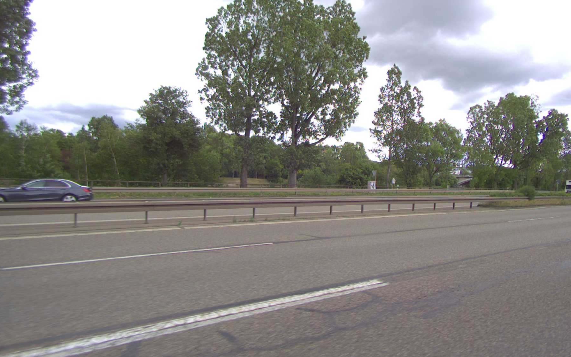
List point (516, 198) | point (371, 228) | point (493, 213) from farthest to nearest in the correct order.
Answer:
point (516, 198), point (493, 213), point (371, 228)

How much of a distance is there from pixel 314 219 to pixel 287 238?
4.08 m

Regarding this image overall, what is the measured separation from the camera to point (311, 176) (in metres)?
50.0

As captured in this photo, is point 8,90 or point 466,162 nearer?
point 8,90

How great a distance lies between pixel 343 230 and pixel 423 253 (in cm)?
315

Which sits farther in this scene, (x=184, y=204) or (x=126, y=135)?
(x=126, y=135)

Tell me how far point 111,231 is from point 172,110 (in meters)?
26.2

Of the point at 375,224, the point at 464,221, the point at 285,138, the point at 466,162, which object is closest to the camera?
the point at 375,224

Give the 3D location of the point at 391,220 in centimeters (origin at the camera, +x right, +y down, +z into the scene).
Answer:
(413, 158, 1213)

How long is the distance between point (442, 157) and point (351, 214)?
52149 millimetres

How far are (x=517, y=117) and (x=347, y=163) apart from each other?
43.3 metres

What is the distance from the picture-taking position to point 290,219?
12.0 metres

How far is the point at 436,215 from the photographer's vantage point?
46.9 feet

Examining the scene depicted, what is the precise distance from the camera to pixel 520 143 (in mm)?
67313

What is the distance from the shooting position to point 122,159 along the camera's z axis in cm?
3440

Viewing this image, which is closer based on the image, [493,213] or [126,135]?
[493,213]

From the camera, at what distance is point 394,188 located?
41.0 m

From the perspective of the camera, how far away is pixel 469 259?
20.3 ft

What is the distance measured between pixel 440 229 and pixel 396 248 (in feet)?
13.0

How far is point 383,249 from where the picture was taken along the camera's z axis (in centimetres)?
687

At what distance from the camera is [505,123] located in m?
71.3

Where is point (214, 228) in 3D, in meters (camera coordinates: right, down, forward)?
(-2.11, 1.43, 9.34)

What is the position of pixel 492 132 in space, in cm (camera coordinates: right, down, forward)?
(4685, -996, 7044)
